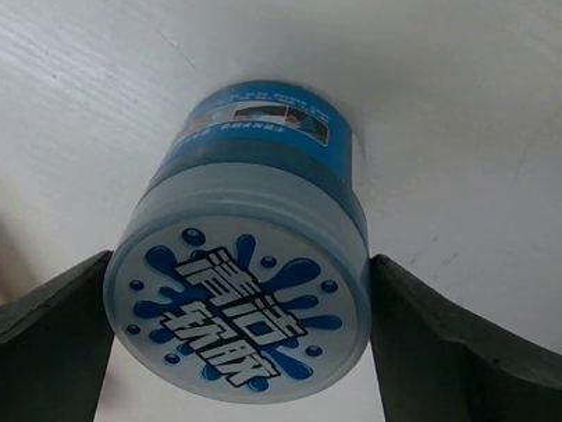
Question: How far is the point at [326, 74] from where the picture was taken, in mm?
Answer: 165

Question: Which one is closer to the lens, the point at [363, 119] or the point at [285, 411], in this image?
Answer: point at [363, 119]

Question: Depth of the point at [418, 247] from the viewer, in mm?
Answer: 199

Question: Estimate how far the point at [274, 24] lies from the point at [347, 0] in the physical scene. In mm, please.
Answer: 22

